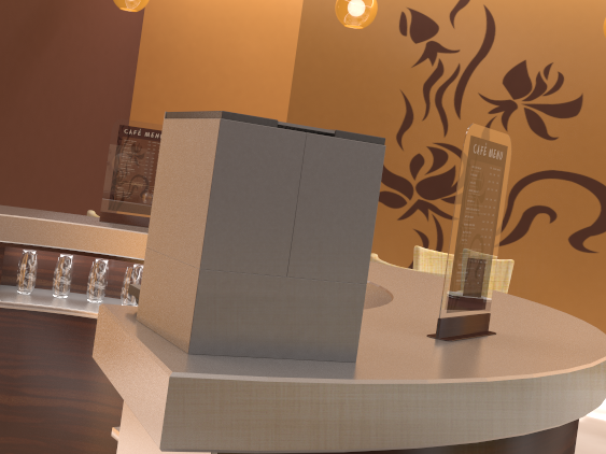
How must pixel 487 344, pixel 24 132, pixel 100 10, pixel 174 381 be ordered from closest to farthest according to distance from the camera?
pixel 174 381 → pixel 487 344 → pixel 24 132 → pixel 100 10

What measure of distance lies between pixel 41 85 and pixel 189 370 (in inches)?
251

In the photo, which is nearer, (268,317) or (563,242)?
(268,317)

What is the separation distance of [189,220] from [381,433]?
1.32 ft

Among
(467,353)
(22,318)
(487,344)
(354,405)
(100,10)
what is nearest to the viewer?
(354,405)

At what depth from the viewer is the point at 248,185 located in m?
1.34

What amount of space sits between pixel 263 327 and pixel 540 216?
21.2ft

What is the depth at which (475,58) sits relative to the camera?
7.70 meters

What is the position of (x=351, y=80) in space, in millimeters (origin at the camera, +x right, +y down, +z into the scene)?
(408, -1240, 8019)

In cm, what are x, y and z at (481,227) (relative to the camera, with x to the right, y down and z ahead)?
(36, 0, 193)

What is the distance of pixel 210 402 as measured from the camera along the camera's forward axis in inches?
47.8

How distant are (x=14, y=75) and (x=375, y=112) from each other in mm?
2929

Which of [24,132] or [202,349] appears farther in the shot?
[24,132]

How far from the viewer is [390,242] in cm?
792

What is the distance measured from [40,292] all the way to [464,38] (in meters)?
5.08

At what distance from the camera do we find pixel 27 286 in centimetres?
342

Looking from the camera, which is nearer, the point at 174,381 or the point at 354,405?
the point at 174,381

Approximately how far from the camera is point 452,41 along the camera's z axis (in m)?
7.76

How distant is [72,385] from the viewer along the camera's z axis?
3.30 meters

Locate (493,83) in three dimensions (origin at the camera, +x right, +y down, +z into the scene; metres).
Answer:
(1.52, -1.15, 7.66)

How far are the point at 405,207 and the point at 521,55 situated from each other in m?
1.52

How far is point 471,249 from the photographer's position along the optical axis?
190 cm

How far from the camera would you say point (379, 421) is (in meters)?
1.34
